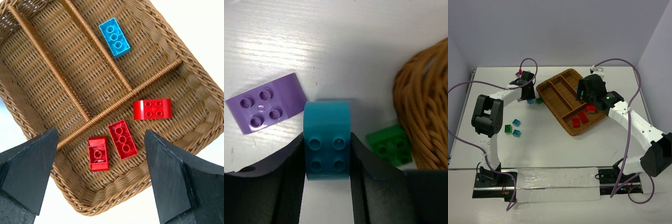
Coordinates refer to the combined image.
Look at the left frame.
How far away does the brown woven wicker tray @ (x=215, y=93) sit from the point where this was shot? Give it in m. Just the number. 0.268
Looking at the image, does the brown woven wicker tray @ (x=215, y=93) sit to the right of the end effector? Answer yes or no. Yes
